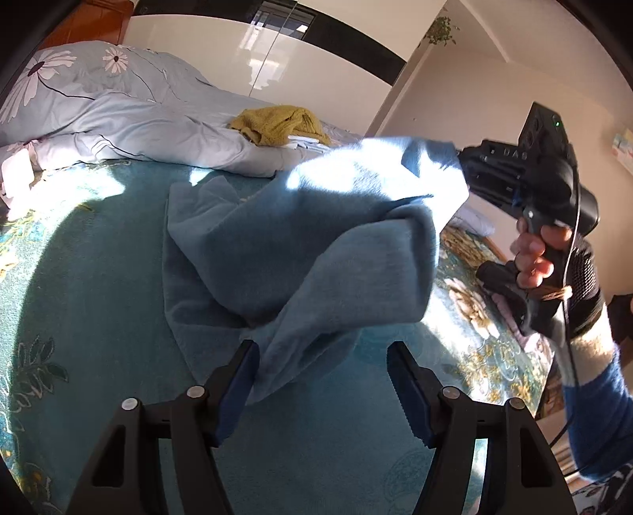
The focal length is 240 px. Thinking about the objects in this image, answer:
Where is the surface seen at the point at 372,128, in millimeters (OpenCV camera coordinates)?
(794, -2302, 3168)

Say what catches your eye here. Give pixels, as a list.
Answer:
- teal floral bedspread (99,317)
- blue fleece garment (317,238)

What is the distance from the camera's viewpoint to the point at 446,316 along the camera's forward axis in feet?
1.19

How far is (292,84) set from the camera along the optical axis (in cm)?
129.7

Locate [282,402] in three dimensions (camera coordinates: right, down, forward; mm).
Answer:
(-30, 99, 174)

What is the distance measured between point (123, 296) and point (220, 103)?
3.371 feet

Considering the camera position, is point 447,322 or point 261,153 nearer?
point 447,322

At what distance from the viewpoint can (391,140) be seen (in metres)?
0.16

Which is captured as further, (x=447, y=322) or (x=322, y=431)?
(x=447, y=322)

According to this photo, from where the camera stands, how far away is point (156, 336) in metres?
0.17

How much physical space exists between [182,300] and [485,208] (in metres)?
2.57

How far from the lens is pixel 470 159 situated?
16.6 cm

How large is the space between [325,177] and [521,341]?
593 mm

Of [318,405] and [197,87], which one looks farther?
[197,87]

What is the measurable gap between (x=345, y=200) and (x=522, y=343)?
58.0cm

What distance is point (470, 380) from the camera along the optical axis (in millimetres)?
276

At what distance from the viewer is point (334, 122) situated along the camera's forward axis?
163.3 cm

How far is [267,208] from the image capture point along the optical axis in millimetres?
164
